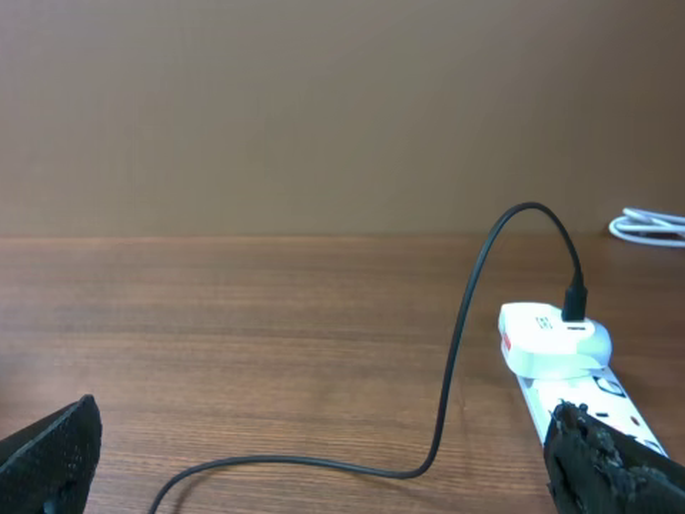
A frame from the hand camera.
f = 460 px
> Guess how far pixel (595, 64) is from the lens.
~52.9 cm
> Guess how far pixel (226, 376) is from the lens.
~38.1 cm
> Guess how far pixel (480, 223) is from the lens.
~62.3 cm
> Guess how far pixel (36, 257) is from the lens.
~59.4 cm
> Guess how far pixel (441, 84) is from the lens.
~54.6 cm
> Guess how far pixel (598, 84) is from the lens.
~53.9 cm
